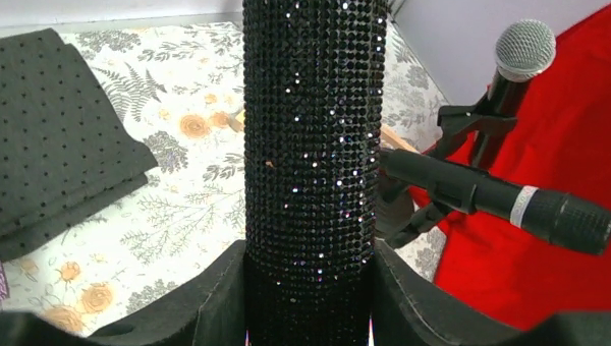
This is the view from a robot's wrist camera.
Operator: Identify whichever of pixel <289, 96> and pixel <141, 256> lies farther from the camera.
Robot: pixel <141, 256>
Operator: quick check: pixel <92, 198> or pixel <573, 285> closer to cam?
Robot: pixel <92, 198>
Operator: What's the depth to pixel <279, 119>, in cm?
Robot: 10.8
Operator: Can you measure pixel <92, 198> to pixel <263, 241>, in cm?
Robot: 41.9
